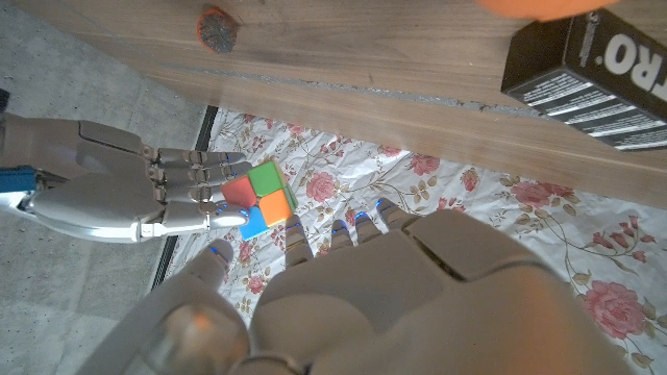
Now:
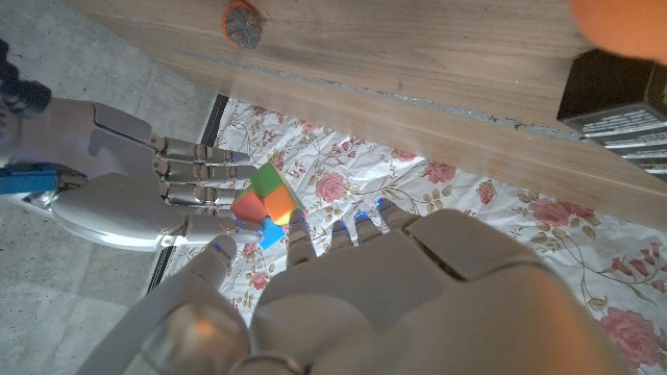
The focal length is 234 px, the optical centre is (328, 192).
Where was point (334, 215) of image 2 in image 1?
[325, 213]
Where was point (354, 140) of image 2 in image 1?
[341, 139]
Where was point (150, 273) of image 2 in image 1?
[149, 286]
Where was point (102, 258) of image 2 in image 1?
[99, 274]
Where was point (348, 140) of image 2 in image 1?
[335, 139]
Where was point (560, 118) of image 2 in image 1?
[503, 90]
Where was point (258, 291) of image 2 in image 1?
[256, 294]
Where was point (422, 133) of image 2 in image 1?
[401, 126]
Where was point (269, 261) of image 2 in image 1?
[265, 265]
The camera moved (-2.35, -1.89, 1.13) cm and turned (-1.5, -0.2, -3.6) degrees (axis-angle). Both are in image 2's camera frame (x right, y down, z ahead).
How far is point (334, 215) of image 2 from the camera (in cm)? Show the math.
Same point in image 1: (325, 213)
Lens distortion: small
Without the rotation = (325, 213) rotated by (1.5, 0.2, 3.6) degrees = (325, 207)
Disparity in x = 325 - 334 = -9 px, too small to triangulate
Depth ≈ 61.5 cm
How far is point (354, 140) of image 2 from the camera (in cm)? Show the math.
Same point in image 1: (341, 139)
Lens distortion: small
Without the rotation = (341, 139) rotated by (1.5, 0.2, 3.6) degrees = (345, 133)
Disparity in x = 345 - 354 = -9 px, too small to triangulate
Depth ≈ 61.5 cm
